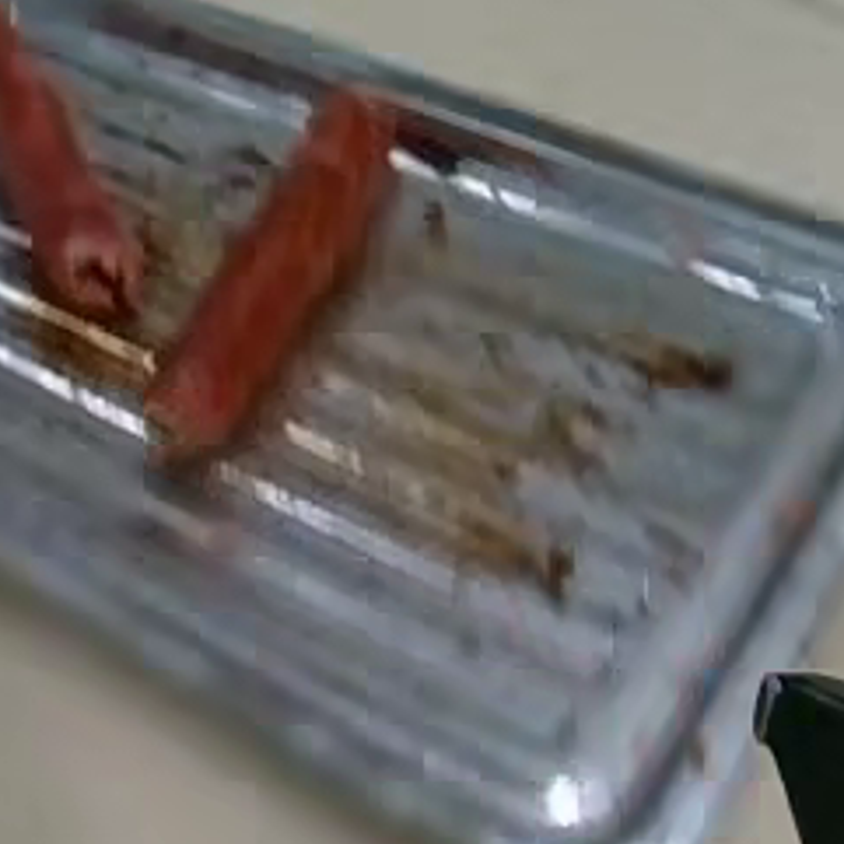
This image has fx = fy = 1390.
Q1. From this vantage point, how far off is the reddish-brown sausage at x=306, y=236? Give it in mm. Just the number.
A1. 238

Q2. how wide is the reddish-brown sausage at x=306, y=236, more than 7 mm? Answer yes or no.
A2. Yes.

